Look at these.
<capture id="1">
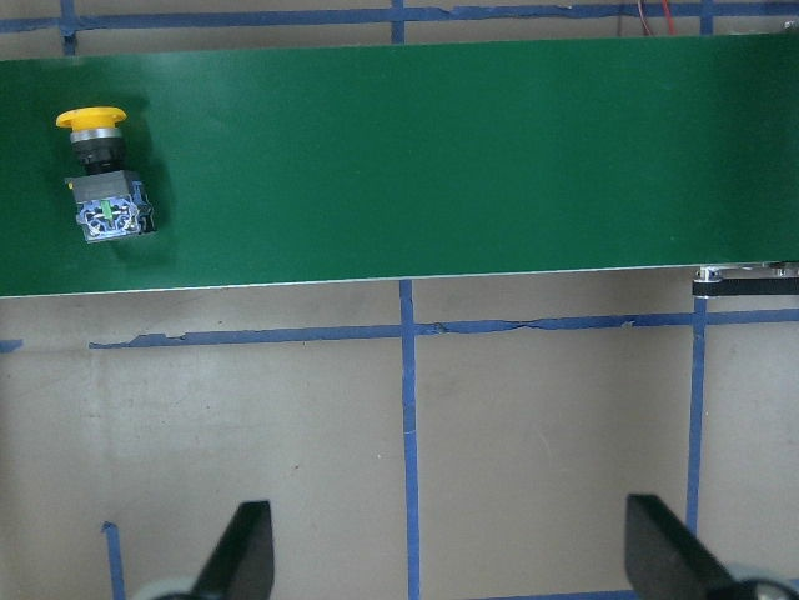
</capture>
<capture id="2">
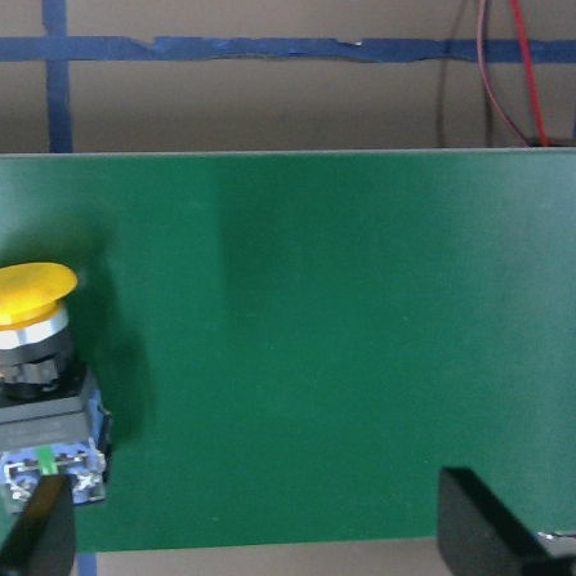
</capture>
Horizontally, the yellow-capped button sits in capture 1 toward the left.
